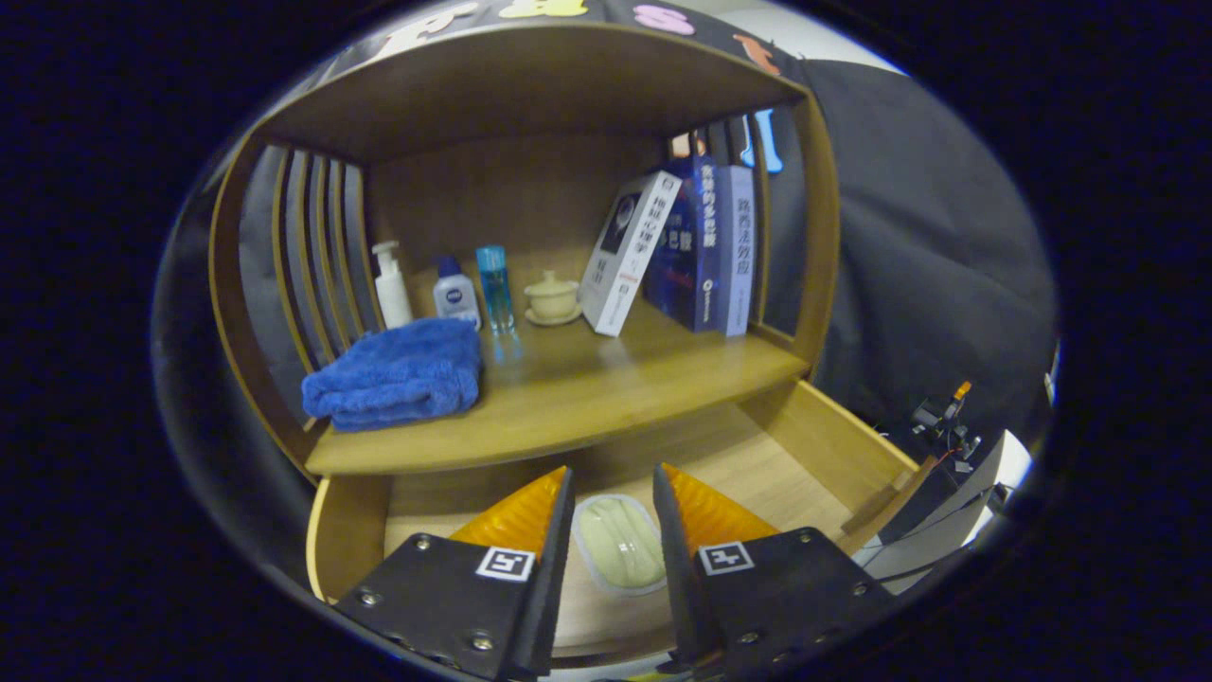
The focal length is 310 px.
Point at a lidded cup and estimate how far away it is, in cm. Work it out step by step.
Location: (552, 299)
Endpoints: (525, 298), (577, 298)
Size in the image = 577 - 525 = 52 px
Real size ~ 7.3 cm
Depth = focal length * real size / size in the image = 310 * 7.3 / 52 = 43.5 cm
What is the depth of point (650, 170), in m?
0.407
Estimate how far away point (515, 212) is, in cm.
43.7
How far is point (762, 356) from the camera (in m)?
0.327
